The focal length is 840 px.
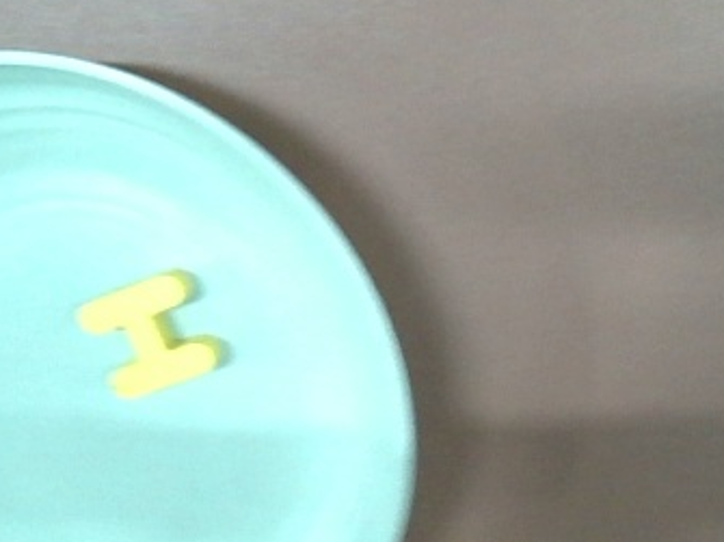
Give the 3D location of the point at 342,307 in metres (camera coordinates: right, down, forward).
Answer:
(-0.005, 0.010, 0.223)

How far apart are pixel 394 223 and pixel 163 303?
0.067 meters

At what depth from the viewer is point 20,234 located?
0.800 feet

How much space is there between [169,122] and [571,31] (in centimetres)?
10.4

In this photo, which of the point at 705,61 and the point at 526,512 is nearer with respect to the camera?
the point at 705,61

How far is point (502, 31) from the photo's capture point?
21.6 centimetres

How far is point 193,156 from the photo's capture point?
0.224 metres

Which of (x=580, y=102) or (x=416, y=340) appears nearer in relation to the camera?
(x=580, y=102)

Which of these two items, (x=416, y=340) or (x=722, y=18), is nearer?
(x=722, y=18)

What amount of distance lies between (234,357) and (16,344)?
67 millimetres

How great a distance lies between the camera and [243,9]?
224 millimetres

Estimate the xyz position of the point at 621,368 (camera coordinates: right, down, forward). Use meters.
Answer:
(0.073, 0.027, 0.231)

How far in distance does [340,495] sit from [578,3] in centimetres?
14.9

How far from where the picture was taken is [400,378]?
0.683ft

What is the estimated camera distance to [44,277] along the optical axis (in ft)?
0.808

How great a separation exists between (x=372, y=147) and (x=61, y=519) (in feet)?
0.502

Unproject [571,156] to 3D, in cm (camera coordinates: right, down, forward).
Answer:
(5.5, -3.0, 22.0)

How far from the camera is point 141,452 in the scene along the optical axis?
254 mm

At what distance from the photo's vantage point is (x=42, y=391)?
25.5 cm

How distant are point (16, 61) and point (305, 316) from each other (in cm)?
9.6

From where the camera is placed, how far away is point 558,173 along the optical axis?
221 millimetres
